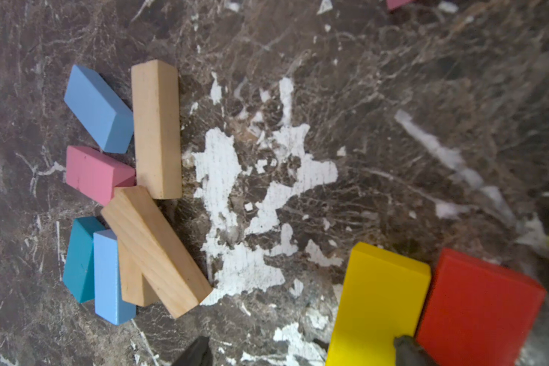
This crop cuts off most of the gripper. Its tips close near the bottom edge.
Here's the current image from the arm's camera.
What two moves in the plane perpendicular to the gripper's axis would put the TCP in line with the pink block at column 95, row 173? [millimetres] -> You'd move 148 millimetres to the left and 28 millimetres up.
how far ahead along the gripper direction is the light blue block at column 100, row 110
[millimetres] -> Looks like 115 millimetres.
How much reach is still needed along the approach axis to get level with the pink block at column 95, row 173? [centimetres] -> 10.7 centimetres in the pointing direction.
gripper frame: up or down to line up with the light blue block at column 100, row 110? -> You'd move up.
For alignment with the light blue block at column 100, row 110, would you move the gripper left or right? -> Left, that's it.
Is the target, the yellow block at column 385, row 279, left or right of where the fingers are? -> The answer is right.
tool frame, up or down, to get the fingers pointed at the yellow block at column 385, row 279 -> Move up.
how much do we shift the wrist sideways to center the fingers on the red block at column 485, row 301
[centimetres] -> Should be 6.2 centimetres to the right.
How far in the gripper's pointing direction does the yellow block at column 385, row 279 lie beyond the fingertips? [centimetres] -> About 1.5 centimetres.
